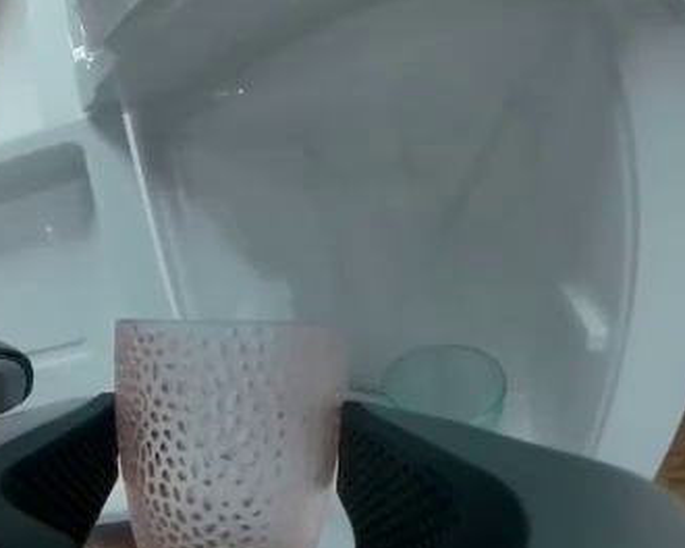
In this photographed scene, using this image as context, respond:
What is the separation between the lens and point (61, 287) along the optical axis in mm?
181

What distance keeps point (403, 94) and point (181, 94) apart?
19.4 centimetres

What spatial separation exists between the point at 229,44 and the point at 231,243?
0.465ft

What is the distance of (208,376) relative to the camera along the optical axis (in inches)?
2.36

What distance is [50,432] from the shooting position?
1.67 inches

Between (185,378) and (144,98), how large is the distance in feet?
0.58

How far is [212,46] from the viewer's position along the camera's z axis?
121 millimetres

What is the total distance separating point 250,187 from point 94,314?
170mm

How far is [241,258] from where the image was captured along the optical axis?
237 mm

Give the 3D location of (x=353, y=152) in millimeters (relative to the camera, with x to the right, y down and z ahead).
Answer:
(15, -116, 297)

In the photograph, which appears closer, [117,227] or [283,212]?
[117,227]

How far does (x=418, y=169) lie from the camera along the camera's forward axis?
0.28 meters

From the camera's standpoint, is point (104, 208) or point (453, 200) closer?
point (104, 208)

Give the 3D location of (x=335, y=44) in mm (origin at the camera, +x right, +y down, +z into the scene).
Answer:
(6, -215, 260)

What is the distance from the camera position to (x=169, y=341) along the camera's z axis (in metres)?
0.06

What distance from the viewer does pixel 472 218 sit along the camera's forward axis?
28.2cm

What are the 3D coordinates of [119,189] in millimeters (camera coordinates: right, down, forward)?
(-145, -57, 166)

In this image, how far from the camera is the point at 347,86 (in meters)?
0.27

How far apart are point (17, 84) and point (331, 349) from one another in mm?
2112

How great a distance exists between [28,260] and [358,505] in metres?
0.27

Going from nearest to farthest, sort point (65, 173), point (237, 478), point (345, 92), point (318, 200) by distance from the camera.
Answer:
point (237, 478) < point (65, 173) < point (345, 92) < point (318, 200)

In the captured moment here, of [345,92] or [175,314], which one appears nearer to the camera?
[175,314]

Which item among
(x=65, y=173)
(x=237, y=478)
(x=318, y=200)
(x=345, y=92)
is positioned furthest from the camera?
(x=318, y=200)
